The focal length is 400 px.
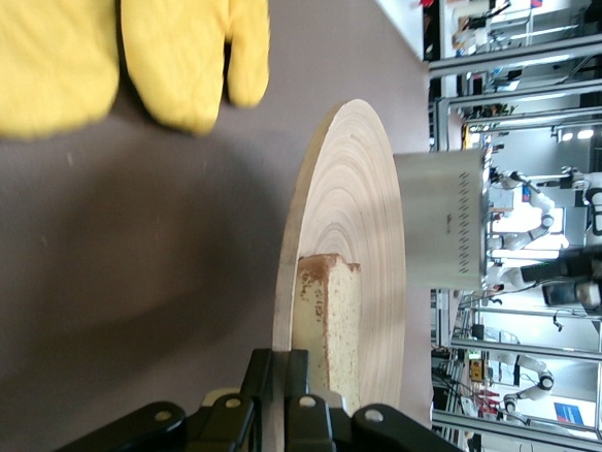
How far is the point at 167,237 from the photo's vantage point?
24.8 centimetres

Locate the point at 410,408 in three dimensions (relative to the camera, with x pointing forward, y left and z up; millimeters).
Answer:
(1010, -283, -470)

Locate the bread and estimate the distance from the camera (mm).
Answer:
[342, 316], 216 mm

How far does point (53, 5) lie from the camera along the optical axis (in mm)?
170

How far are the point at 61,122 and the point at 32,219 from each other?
4.5 cm

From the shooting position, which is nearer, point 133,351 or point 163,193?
point 133,351

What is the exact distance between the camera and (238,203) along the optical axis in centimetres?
32.0

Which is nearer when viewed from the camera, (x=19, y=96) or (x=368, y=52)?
(x=19, y=96)

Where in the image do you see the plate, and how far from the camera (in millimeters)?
(368, 192), 313 millimeters

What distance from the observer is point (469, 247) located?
0.662 metres

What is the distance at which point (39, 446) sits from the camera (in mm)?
176

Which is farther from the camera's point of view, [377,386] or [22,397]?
[377,386]

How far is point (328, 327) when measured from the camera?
0.629 feet

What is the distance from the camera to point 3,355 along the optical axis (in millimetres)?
164

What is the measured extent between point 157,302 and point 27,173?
10.0 centimetres

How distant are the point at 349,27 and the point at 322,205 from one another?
42.8cm

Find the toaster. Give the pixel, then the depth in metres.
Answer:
(445,224), 0.673 metres

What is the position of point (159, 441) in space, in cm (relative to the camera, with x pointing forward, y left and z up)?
(10.4, 3.8, -5.7)

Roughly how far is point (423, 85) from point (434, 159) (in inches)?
24.04

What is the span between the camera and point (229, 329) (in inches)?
12.01
